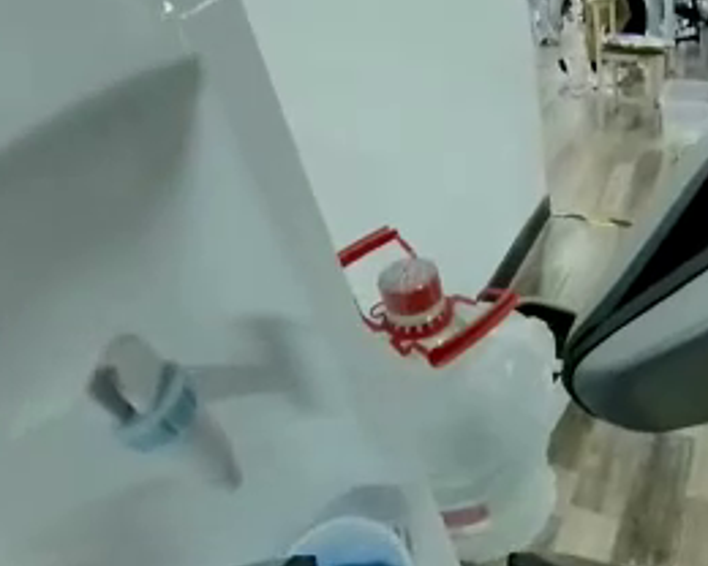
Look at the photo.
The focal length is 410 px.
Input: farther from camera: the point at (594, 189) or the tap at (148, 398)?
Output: That would be the point at (594, 189).
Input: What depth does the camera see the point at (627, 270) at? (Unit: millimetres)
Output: Approximately 92 mm.
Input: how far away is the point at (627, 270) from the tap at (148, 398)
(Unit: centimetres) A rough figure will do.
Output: Roughly 12 cm.
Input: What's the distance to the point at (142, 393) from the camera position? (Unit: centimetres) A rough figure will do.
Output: The point at (142, 393) sits about 9 cm away.
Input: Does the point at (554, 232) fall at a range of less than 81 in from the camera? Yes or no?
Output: yes
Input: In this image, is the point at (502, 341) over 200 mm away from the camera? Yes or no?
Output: yes
